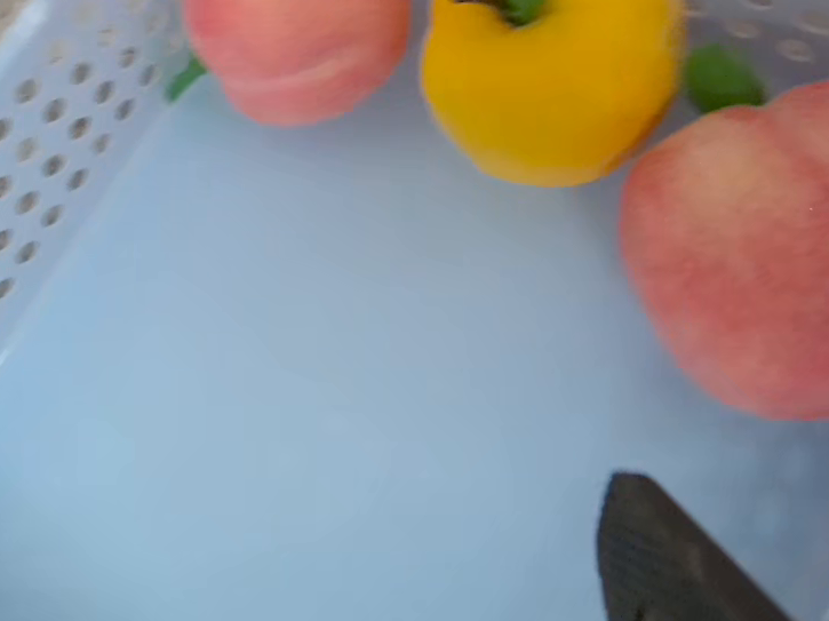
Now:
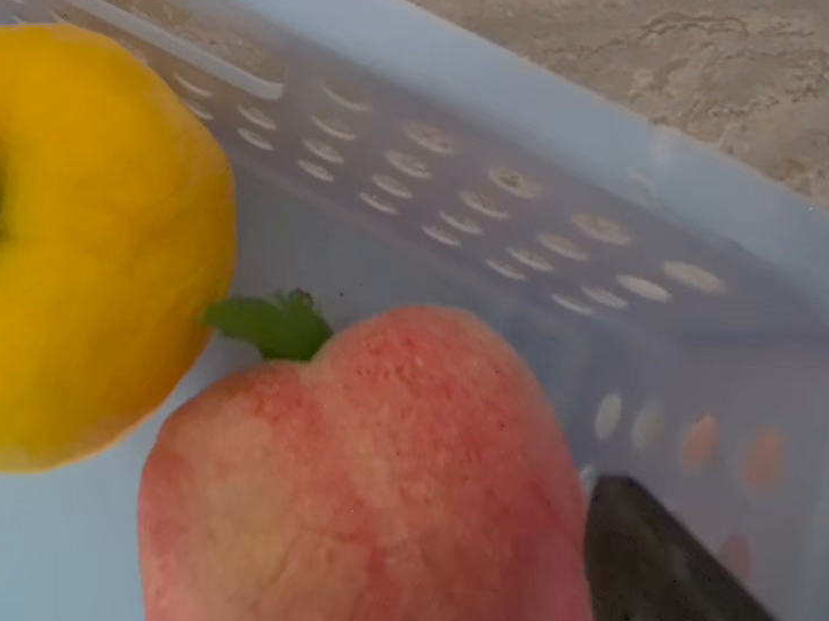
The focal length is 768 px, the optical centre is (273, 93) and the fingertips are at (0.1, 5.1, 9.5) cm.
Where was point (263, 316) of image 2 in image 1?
[724, 75]
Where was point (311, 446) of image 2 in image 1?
[772, 130]
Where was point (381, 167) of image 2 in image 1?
[807, 1]
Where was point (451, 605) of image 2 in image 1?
out of view
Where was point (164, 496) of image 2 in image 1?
[654, 167]
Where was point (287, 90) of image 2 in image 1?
out of view
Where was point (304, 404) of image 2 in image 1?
[763, 115]
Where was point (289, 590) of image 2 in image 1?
[762, 200]
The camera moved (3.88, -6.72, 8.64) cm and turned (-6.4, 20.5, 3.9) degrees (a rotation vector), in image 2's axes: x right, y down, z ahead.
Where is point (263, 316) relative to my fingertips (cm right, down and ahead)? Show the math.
Same point in image 1: (724, 75)
Lens distortion: small
Without the rotation = (724, 75) rotated by (6.4, -20.5, -3.9) degrees = (405, -23)
Disparity in y = -23 - 316 = -339 px
Pixels from centre = -23 - 93 = -116 px
Depth = (focal length · move down - pixels from centre · move ahead) / disparity = (768 · (-6.72) - (-116) · 8.64) / (-339) = (-5160.96 - (-1002.24)) / (-339) = -4158.72 / (-339) = 12.3 cm
Right of the camera ≈ -0.2 cm
Down from the camera ≈ 3.3 cm
From the fingertips = (right, down, depth) - fingertips = (-0.2, 3.3, 12.3) - (0.1, 5.1, 9.5) = (-0.3, -1.8, 2.8) cm
Between the fingers? no
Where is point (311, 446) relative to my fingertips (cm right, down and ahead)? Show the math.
Same point in image 1: (772, 130)
Lens distortion: small
Without the rotation = (772, 130) rotated by (6.4, -20.5, -3.9) degrees = (443, 23)
Disparity in y = 23 - 446 = -423 px
Pixels from centre = 23 - 93 = -70 px
Depth = (focal length · move down - pixels from centre · move ahead) / disparity = (768 · (-6.72) - (-70) · 8.64) / (-423) = (-5160.96 - (-604.8)) / (-423) = -4556.16 / (-423) = 10.8 cm
Right of the camera ≈ 0.5 cm
Down from the camera ≈ 4.6 cm
From the fingertips = (right, down, depth) - fingertips = (0.5, 4.6, 10.8) - (0.1, 5.1, 9.5) = (0.4, -0.5, 1.3) cm
Between the fingers? maybe
